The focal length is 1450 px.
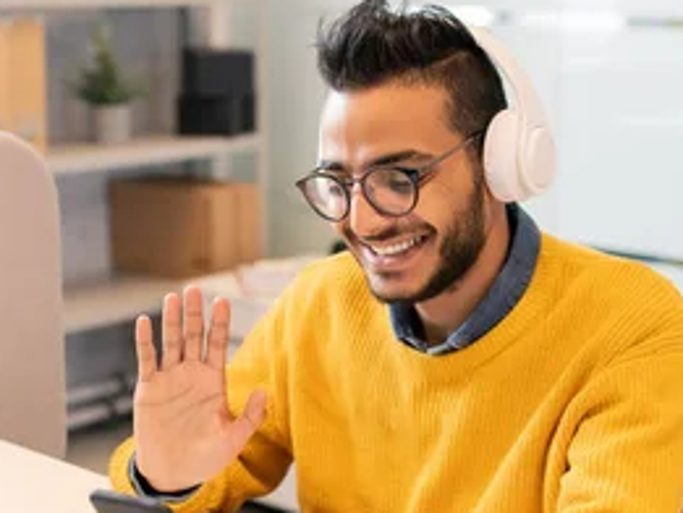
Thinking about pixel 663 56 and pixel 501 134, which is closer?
pixel 501 134

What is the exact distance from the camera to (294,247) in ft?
13.9

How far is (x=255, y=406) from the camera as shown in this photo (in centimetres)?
151

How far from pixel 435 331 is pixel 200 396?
0.95 ft

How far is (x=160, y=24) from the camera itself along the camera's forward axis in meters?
4.24

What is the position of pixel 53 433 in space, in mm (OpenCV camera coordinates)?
(-419, 257, 2080)

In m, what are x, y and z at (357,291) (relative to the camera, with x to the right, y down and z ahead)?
(0.02, 0.04, 1.68)

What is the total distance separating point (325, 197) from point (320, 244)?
8.19 feet

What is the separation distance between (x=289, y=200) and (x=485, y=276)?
2.61 m

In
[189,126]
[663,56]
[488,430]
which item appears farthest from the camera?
[189,126]

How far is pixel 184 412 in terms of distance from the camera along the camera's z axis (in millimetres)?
1522

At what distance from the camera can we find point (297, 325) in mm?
1707

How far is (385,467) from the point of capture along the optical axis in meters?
1.60

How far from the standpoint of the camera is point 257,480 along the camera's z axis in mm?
1693

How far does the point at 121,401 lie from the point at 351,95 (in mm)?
2659

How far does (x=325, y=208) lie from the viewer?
1.67m

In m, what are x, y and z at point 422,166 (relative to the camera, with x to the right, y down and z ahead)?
(0.09, -0.10, 1.56)

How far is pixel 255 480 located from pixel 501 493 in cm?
34

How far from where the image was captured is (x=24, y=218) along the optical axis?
1978mm

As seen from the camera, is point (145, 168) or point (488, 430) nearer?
point (488, 430)

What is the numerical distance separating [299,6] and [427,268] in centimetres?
262

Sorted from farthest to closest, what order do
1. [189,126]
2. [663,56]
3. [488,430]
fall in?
[189,126] → [663,56] → [488,430]

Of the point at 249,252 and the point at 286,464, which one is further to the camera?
the point at 249,252
